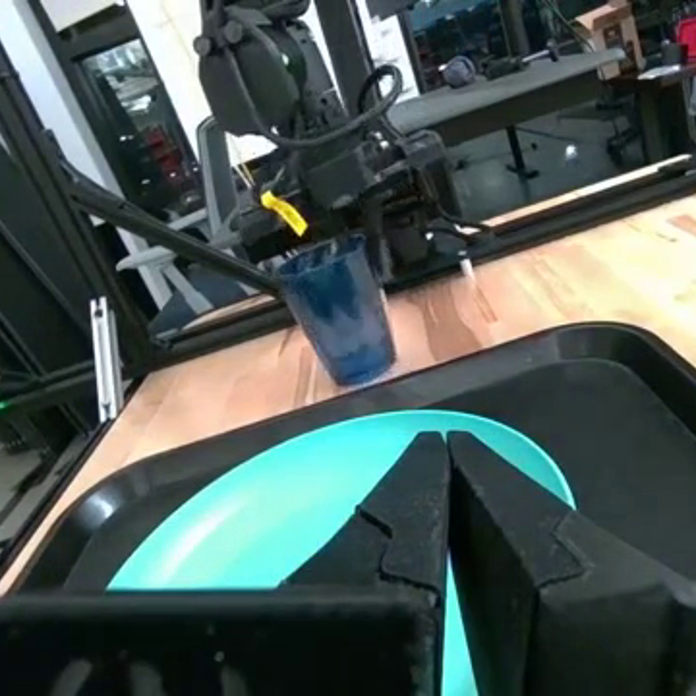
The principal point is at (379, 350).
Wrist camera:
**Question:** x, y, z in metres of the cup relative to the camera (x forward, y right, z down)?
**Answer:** (0.509, -0.040, -0.034)

